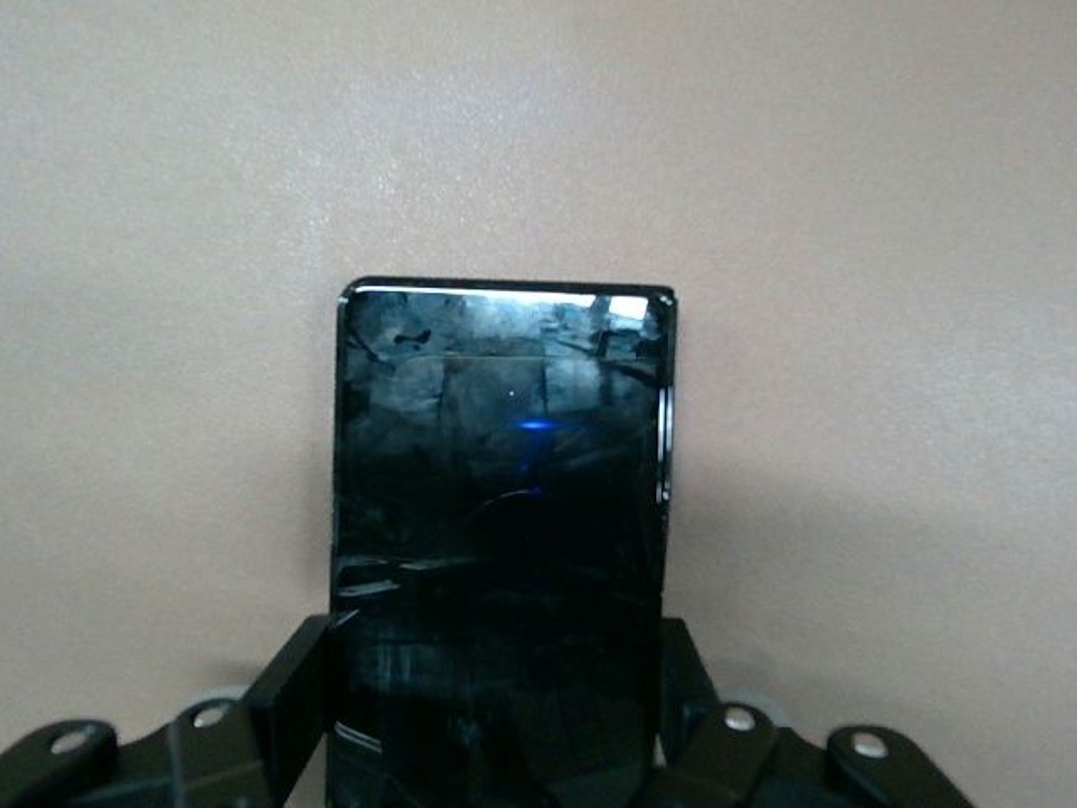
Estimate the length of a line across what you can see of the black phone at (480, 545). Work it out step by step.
Actual size: about 6.9 cm
Edges: (333, 541), (663, 551)
Apparent size = sqrt((663 - 333)^2 + (551 - 541)^2) = 330 px
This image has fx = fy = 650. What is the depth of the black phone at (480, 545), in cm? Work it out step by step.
Depth = focal length * actual size / apparent size = 650 * 6.9 / 330 = 13.6 cm
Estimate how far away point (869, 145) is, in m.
0.150
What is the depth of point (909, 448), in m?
0.154
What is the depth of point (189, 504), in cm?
14.8
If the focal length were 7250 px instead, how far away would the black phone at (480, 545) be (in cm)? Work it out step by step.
Depth = focal length * actual size / apparent size = 7250 * 6.9 / 330 = 151.6 cm
